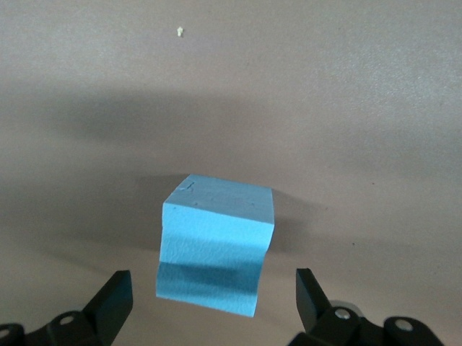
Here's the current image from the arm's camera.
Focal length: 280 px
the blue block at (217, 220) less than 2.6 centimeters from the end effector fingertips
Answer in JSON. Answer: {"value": false}
